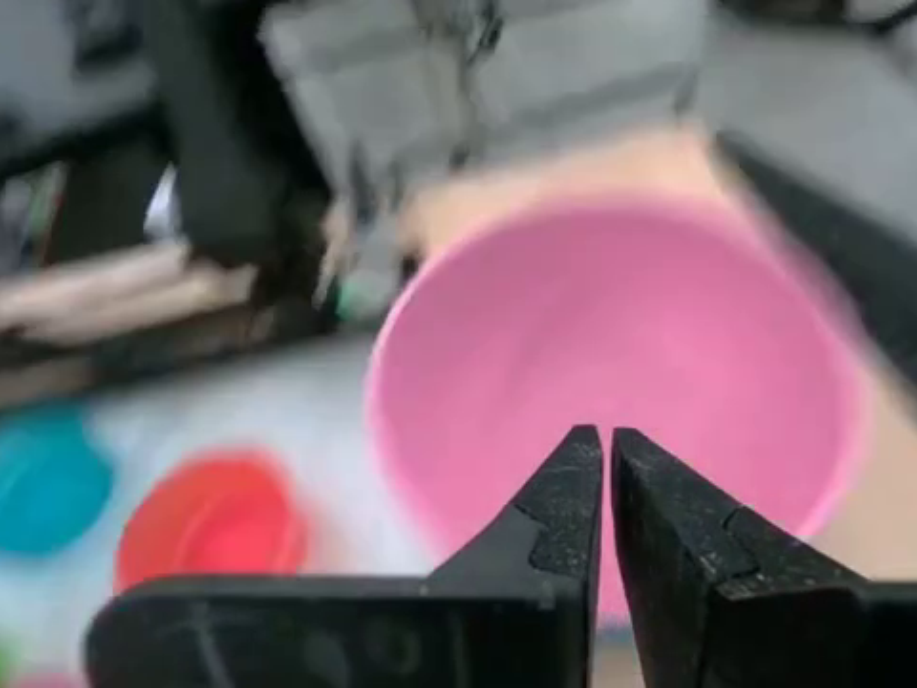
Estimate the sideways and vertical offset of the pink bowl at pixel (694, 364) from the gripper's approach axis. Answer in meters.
0.046 to the right, then 0.034 down
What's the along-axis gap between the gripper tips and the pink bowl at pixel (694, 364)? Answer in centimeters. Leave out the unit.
12.6
